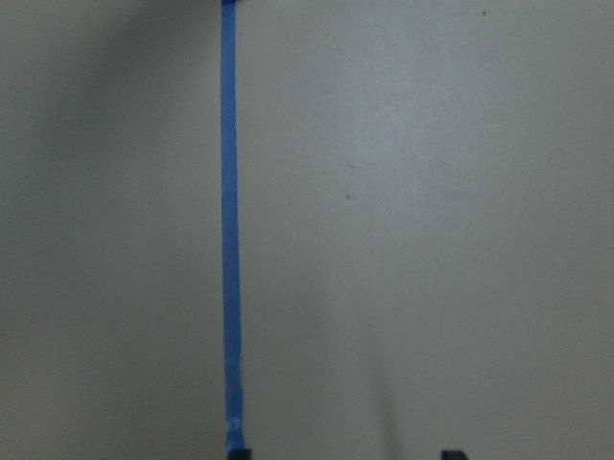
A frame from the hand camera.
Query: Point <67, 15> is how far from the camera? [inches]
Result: 12.3
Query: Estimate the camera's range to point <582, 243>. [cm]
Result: 27.4
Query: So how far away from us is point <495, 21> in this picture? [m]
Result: 0.323
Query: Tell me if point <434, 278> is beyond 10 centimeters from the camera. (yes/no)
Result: yes
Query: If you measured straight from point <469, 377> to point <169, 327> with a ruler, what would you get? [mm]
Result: 171
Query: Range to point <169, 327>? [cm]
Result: 25.1
